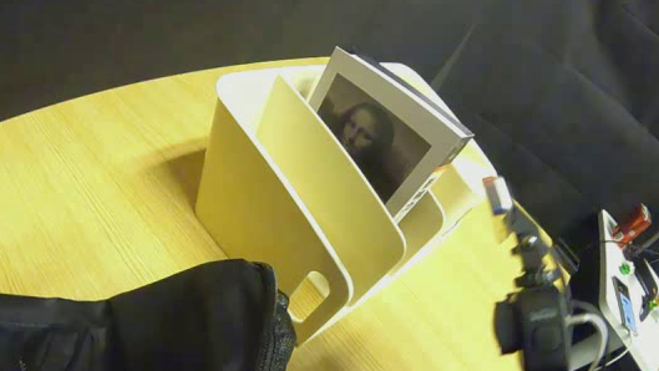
The range from the camera to the spot at [375, 56] is 79.2 cm.
Out of the spot at [488, 93] and the spot at [381, 10], the one further from the camera is the spot at [488, 93].
Measured in 3D, the distance from the spot at [4, 41] to the spot at [482, 77] is 90.0 cm.
Of the spot at [4, 41] and the spot at [394, 55], nearest the camera position is the spot at [4, 41].
